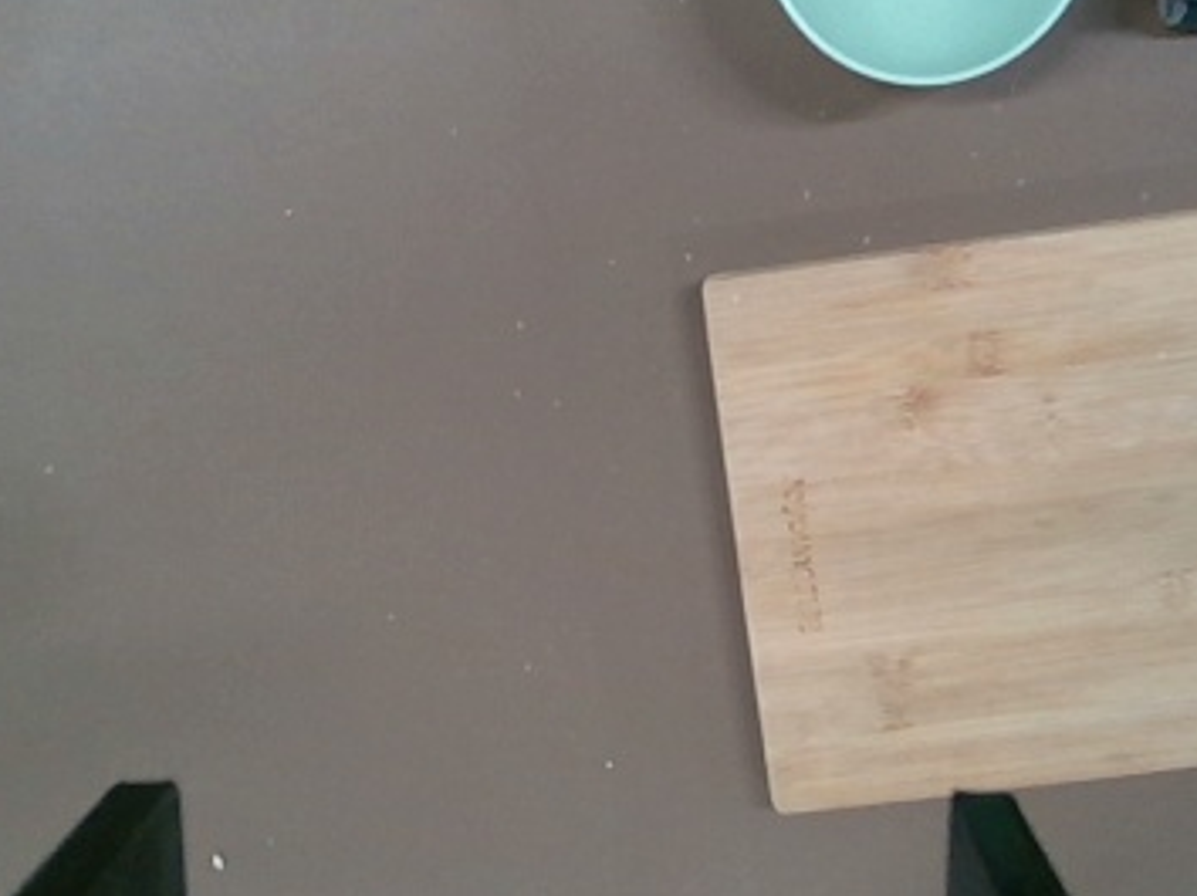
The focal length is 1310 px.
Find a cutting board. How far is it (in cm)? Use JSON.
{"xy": [1029, 495], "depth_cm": 54.1}
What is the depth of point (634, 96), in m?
0.531
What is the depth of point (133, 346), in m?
0.556
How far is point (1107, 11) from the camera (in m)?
0.519
